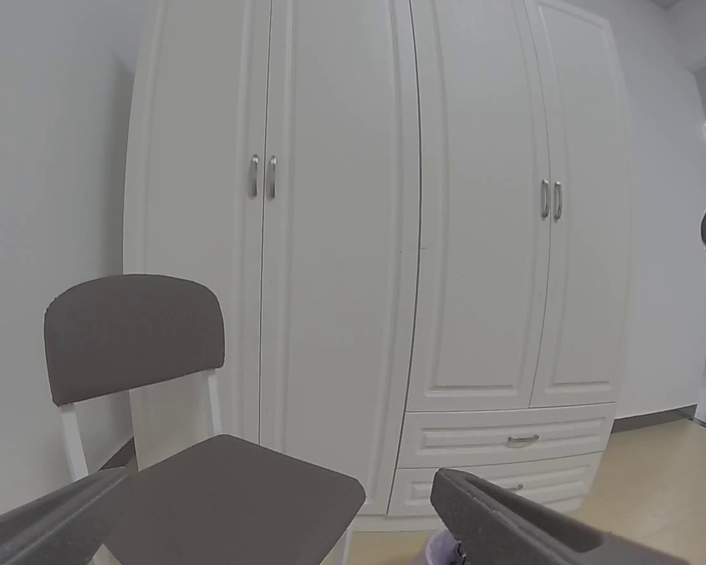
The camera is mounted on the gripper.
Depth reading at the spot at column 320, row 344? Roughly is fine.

about 85 cm

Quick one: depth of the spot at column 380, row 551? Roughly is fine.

about 83 cm

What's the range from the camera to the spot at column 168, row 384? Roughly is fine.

about 79 cm

